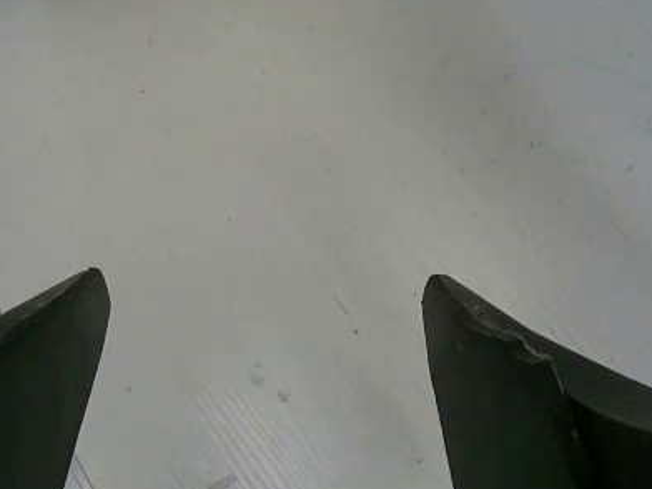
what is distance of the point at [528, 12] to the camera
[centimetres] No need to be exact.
~35 cm.
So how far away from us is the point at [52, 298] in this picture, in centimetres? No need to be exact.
~12 cm.
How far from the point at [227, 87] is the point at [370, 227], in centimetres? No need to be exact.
~12 cm.
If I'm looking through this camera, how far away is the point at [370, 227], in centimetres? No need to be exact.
~34 cm.
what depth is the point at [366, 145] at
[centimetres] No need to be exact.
~35 cm.
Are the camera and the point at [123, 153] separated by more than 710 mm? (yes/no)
No.
